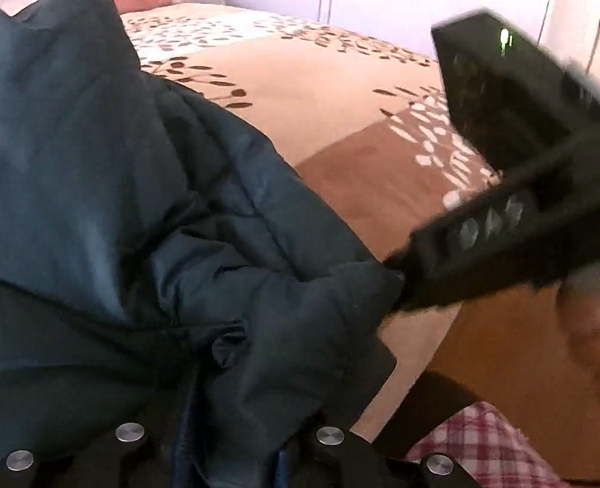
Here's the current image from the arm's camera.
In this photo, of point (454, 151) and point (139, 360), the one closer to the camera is point (139, 360).
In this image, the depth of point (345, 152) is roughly 11.8 inches.
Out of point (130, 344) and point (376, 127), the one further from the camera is point (376, 127).
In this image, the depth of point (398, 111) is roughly 15.9 inches.
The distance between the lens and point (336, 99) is 15.6 inches.
